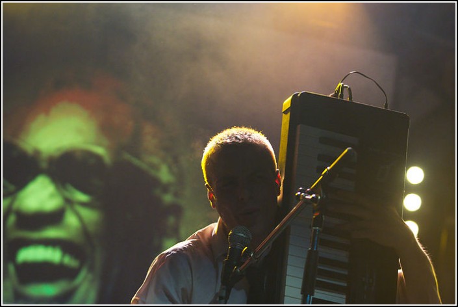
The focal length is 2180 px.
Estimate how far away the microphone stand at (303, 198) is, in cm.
488.5
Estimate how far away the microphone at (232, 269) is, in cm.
499.5
